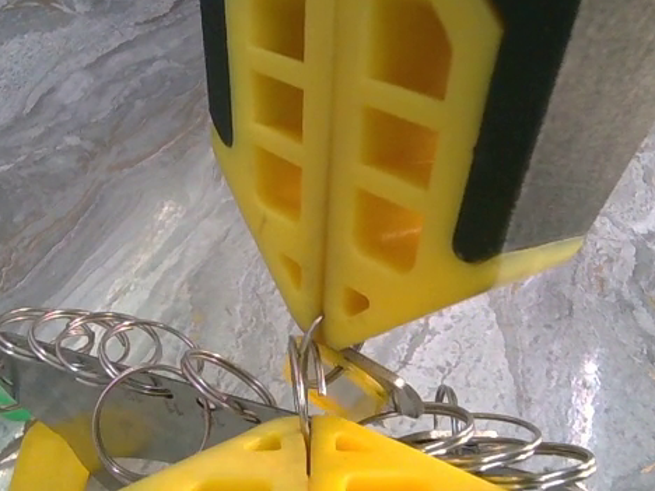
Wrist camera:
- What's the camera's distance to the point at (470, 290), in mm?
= 65
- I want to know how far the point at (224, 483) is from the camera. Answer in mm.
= 71
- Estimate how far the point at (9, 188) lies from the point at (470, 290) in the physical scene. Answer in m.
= 0.231
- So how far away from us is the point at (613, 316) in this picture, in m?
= 0.204
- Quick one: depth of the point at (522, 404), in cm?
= 18.6
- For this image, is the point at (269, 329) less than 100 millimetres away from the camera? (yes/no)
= No
